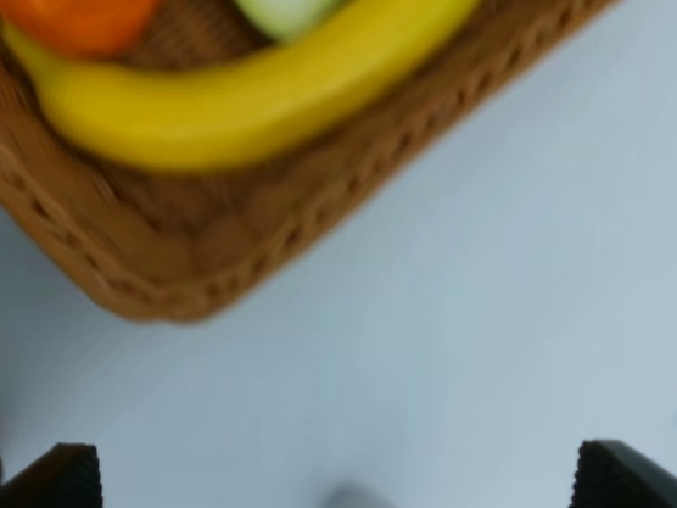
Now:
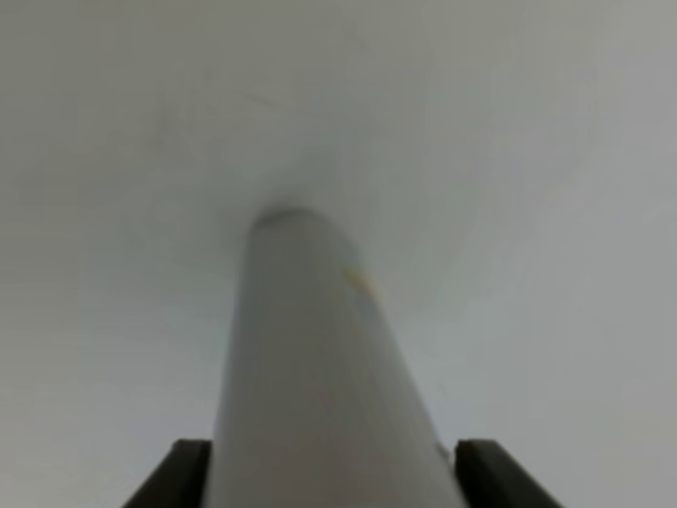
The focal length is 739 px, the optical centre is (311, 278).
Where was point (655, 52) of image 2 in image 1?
[555, 394]
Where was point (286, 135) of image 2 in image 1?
[336, 457]
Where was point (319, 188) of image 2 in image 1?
[359, 491]
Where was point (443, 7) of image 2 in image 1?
[425, 375]
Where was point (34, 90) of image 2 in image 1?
[178, 440]
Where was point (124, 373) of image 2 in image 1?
out of view
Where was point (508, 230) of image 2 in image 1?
out of view
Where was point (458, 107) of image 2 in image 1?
[441, 433]
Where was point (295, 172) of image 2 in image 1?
[342, 481]
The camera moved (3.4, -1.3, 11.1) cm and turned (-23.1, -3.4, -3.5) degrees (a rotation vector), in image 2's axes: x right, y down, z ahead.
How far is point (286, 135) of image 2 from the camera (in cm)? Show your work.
In image 1: (336, 457)
Lens distortion: small
With the camera's turn undone = (336, 457) rotated by (23.1, 3.4, 3.5) degrees = (378, 157)
Shift in x = 378 - 286 = 92 px
Pixels from centre = 378 - 311 = 67 px
Depth = (focal length × move right - pixels from centre × move ahead) / shift = (739 × 3.4 - 67 × 11.1) / 92 = (2512.6 - 743.7) / 92 = 1768.9 / 92 = 19.2 cm
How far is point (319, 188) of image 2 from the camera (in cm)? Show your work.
In image 1: (359, 491)
Lens distortion: small
With the camera's turn undone = (359, 491) rotated by (23.1, 3.4, 3.5) degrees = (398, 191)
Shift in x = 398 - 319 = 79 px
Pixels from centre = 398 - 311 = 87 px
Depth = (focal length × move right - pixels from centre × move ahead) / shift = (739 × 3.4 - 87 × 11.1) / 79 = (2512.6 - 965.7) / 79 = 1546.9 / 79 = 19.6 cm
